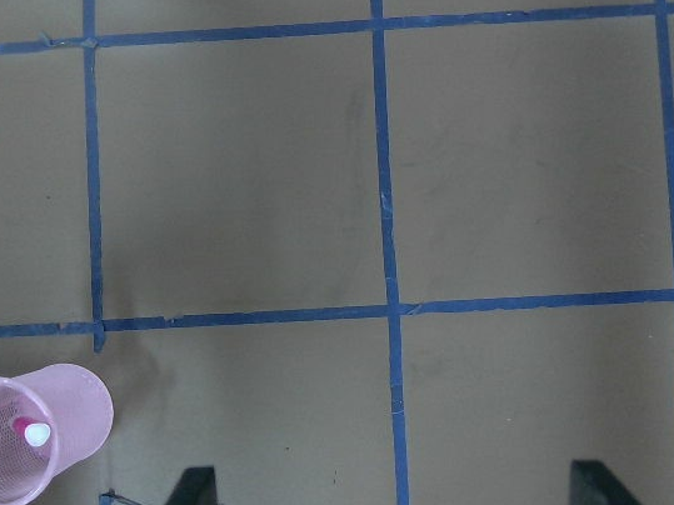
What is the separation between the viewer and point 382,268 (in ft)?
1.58

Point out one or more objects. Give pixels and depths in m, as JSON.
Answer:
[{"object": "cup", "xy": [70, 405], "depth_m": 0.416}]

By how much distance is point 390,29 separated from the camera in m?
0.49

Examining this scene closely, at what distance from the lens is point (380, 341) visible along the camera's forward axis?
0.48 metres

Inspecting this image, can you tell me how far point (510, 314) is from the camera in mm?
477

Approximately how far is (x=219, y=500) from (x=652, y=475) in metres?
0.36

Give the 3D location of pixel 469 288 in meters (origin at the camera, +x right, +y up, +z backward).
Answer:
(0.110, -0.030, -0.479)

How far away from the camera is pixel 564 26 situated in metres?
0.49

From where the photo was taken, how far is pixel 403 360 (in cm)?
47.8

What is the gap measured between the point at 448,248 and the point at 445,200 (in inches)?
1.56

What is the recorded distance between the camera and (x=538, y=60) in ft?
1.59

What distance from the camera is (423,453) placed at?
0.47 m

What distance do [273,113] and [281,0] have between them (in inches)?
3.75

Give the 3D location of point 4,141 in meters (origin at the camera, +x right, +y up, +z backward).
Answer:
(-0.280, 0.093, -0.495)

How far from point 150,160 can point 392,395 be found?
281 mm
